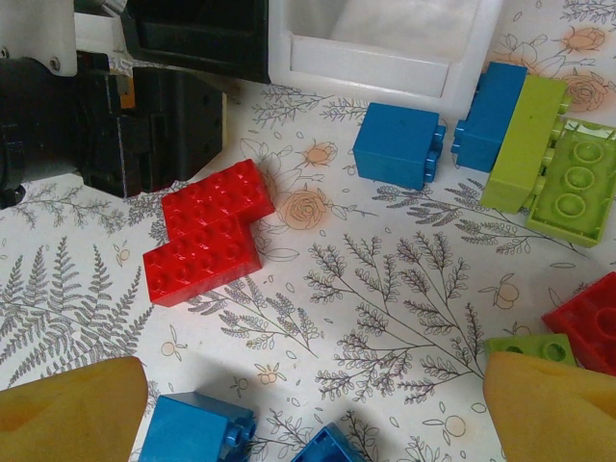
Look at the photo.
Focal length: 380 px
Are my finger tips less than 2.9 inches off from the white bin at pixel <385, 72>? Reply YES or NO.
NO
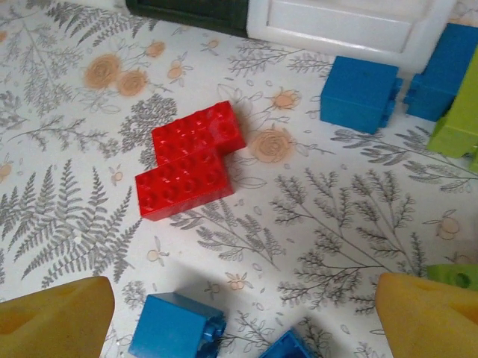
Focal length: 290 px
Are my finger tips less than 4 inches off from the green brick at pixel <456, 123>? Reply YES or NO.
NO
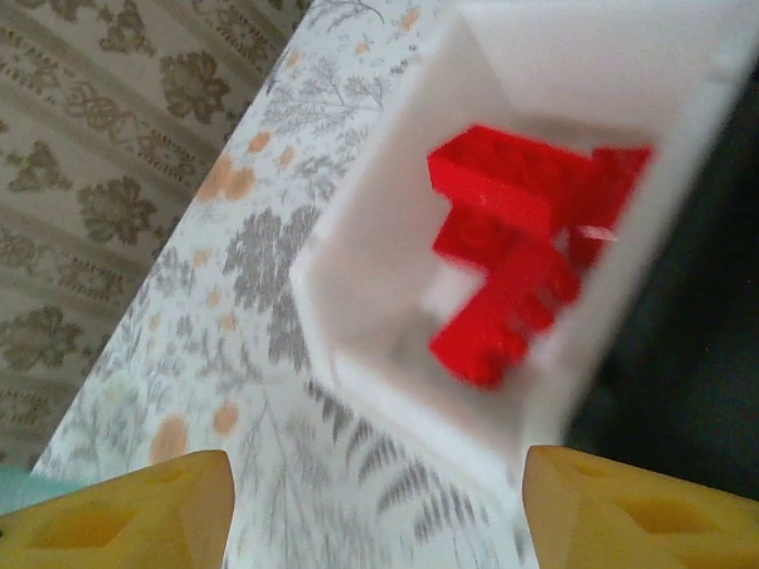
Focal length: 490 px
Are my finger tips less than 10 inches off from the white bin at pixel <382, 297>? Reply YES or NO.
YES
